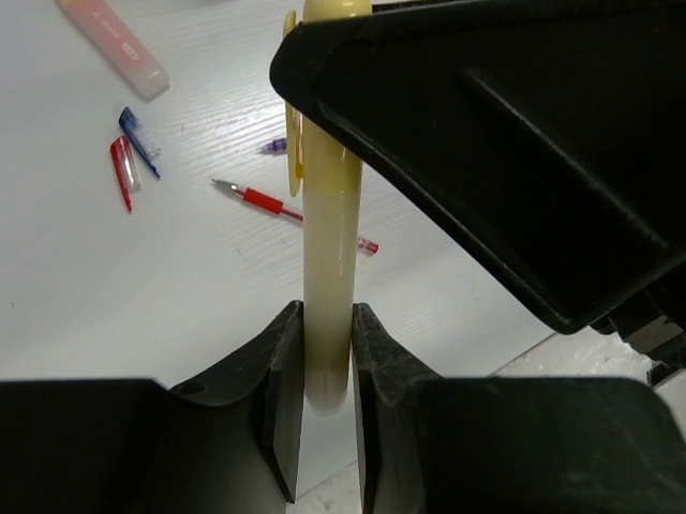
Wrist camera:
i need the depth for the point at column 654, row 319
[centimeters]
8.0 cm
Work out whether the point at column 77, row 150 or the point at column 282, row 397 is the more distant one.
the point at column 77, row 150
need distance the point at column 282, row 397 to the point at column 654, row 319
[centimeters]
7.2 cm
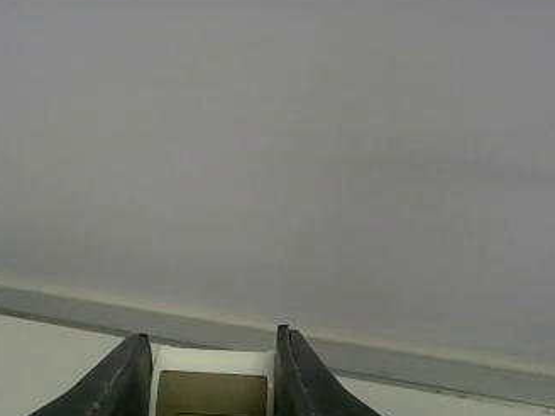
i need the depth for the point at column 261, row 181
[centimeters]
38.0 cm
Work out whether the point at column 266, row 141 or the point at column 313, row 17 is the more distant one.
the point at column 266, row 141
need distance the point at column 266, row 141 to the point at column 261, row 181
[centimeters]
2.8 cm
